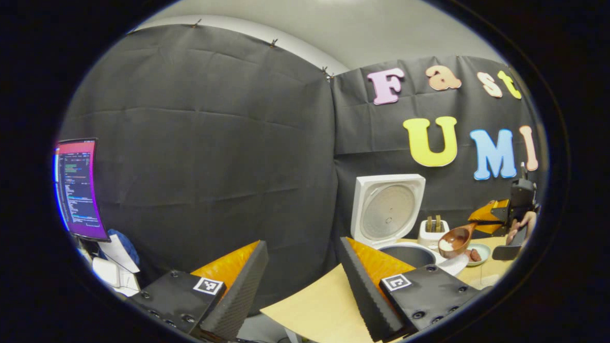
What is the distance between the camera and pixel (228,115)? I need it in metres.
Approx. 0.676 metres.
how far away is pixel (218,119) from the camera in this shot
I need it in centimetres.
Approx. 63.9 centimetres.
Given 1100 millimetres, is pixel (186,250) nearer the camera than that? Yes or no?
Yes.
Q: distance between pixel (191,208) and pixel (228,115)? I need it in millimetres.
Approx. 507 millimetres.
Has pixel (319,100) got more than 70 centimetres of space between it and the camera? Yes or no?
Yes.
